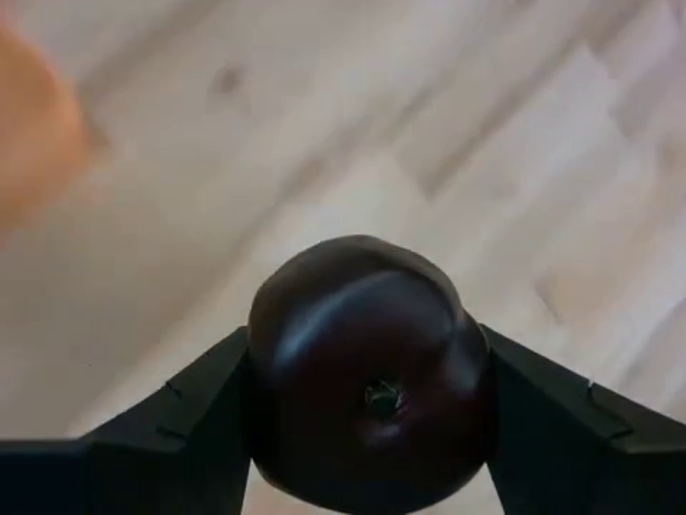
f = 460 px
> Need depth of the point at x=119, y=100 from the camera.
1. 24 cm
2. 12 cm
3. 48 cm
1
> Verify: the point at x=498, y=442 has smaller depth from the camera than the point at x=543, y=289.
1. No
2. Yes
2
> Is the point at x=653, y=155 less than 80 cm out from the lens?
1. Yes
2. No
1
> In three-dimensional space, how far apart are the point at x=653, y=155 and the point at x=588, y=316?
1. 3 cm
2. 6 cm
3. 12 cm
3
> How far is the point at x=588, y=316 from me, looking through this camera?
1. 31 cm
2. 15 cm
1
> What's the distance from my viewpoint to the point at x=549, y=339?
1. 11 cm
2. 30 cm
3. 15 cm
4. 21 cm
2
